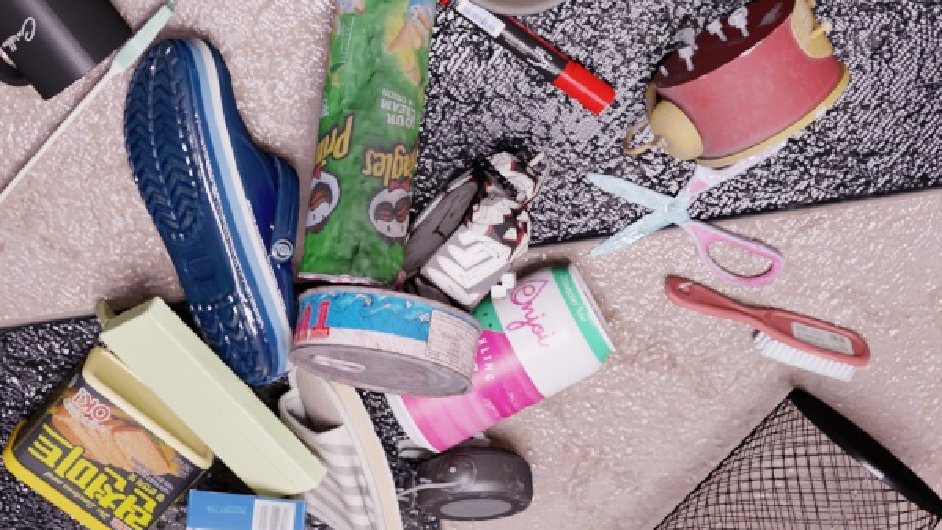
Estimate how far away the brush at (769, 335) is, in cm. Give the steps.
Opposite edges: (666, 293), (869, 357)
Actual size across the line of sight ≈ 16.4 cm
Size in the image = √((869 - 666)² + (357 - 293)²) = 213 px
Focal length ≈ 1440 px
Distance from the camera = focal length · actual size / size in the image = 1440 · 16.4 / 213 = 110.9 cm
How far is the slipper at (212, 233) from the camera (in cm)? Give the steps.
Opposite edges: (146, 52), (286, 376)
Actual size across the line of sight ≈ 25.4 cm
Size in the image = √((286 - 146)² + (376 - 52)²) = 353 px
Distance from the camera = focal length · actual size / size in the image = 1440 · 25.4 / 353 = 103.6 cm
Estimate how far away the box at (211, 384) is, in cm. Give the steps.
Opposite edges: (105, 301), (298, 494)
Actual size across the line of sight ≈ 20.4 cm
Size in the image = √((298 - 105)² + (494 - 301)²) = 273 px
Distance from the camera = focal length · actual size / size in the image = 1440 · 20.4 / 273 = 107.6 cm
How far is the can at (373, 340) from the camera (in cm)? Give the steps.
Opposite edges: (294, 327), (476, 355)
Actual size across the line of sight ≈ 12.7 cm
Size in the image = √((476 - 294)² + (355 - 327)²) = 184 px
Distance from the camera = focal length · actual size / size in the image = 1440 · 12.7 / 184 = 99.4 cm
